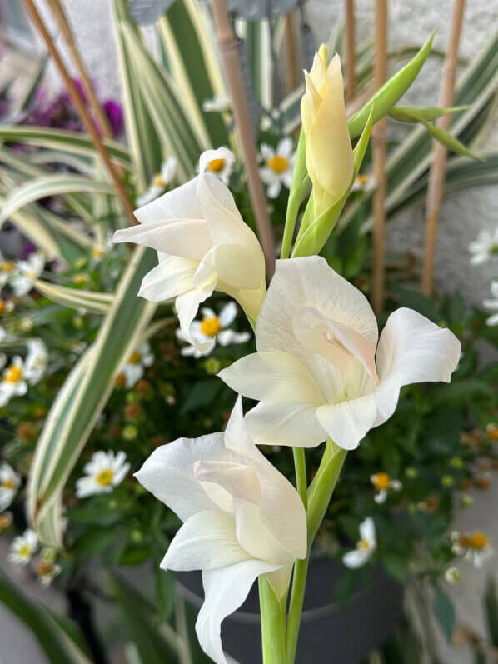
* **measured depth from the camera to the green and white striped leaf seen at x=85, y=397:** 27.8 inches
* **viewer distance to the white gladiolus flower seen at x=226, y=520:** 15.7 inches
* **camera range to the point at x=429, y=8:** 29.2 inches
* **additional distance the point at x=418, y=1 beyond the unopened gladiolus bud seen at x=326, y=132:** 14.7 inches
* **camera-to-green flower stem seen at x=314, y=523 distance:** 15.8 inches
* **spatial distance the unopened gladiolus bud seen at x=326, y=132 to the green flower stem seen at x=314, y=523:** 6.4 inches
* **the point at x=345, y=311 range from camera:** 14.6 inches
